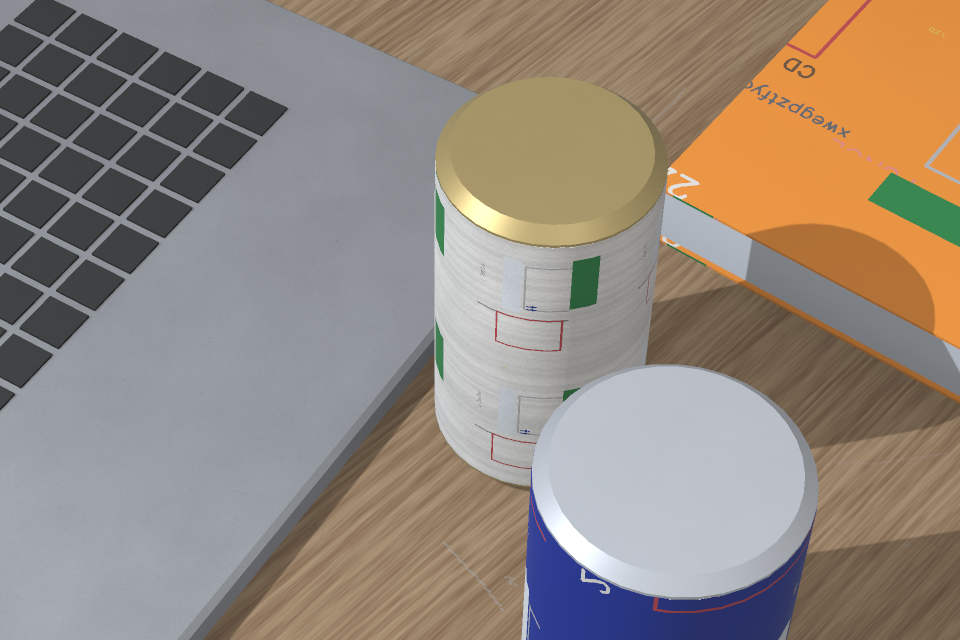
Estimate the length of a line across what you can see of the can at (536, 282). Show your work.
Real span ≈ 6.4 cm
Edges: (435, 282), (654, 282)
Span in the image = 654 - 435 = 219 px
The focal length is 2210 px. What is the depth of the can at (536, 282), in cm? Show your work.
Distance = focal length * real span / span in the image = 2210 * 6.4 / 219 = 64.6 cm
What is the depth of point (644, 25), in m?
0.83
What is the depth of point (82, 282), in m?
0.73
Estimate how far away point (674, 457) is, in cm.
56.8
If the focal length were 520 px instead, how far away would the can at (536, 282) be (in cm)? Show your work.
Distance = focal length * real span / span in the image = 520 * 6.4 / 219 = 15.2 cm
